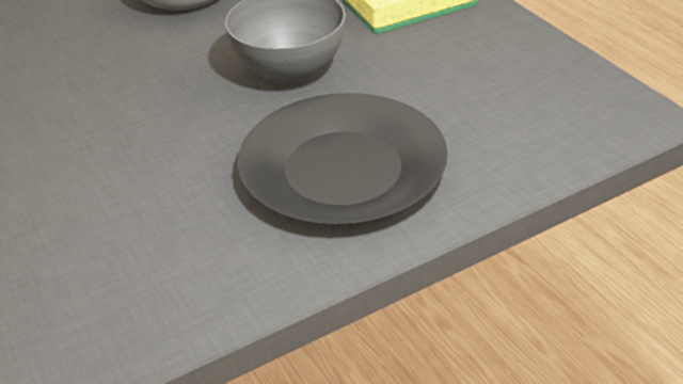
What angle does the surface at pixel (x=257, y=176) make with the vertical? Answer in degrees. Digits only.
69
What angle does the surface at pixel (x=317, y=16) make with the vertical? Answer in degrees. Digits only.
21
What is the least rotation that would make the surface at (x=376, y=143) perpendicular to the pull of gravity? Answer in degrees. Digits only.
1
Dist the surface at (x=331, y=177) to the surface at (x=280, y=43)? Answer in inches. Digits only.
7.6
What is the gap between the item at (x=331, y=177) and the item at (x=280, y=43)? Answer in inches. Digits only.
1.1
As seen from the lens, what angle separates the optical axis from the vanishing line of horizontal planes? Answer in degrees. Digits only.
41
